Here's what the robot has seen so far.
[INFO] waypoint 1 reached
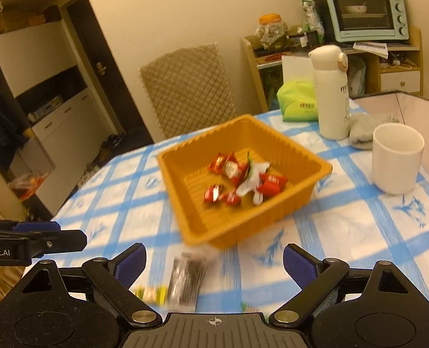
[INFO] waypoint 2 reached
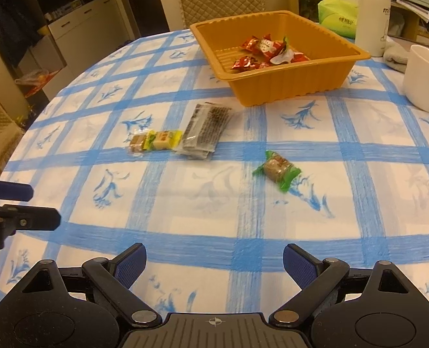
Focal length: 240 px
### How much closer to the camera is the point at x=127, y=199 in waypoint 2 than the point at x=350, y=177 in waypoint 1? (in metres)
0.105

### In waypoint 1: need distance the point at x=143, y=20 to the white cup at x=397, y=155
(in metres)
1.430

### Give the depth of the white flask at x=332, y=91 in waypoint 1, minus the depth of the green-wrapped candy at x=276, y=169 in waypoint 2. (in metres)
0.173

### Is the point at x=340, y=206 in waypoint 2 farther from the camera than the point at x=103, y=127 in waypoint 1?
No

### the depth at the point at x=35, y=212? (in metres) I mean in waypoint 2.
0.148

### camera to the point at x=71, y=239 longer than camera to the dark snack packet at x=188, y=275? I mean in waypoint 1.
No

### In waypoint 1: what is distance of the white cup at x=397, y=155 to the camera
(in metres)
0.256

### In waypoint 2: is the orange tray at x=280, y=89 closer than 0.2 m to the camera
No

